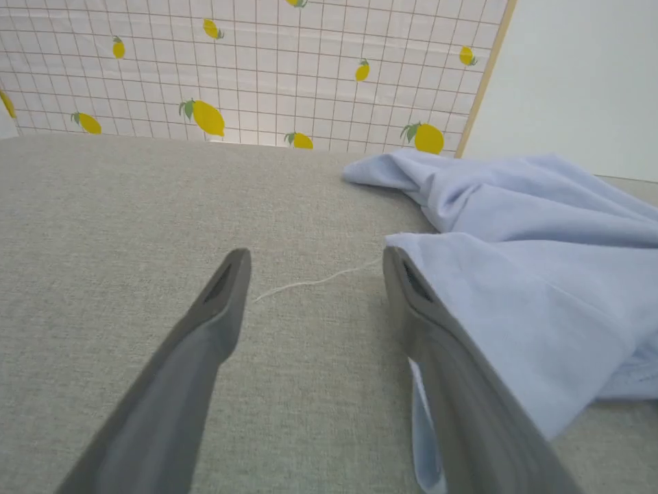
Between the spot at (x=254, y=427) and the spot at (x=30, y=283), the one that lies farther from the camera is the spot at (x=30, y=283).
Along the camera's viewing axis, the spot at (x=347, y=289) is 22 cm out.
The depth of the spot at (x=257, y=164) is 34 cm.
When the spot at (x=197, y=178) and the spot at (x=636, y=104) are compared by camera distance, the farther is the spot at (x=636, y=104).
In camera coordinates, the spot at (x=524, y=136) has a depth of 102 cm.
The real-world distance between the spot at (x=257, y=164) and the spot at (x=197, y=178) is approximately 6 cm.
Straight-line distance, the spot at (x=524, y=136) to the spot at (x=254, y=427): 114 cm.
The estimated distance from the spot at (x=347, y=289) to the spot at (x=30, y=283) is 20 cm.
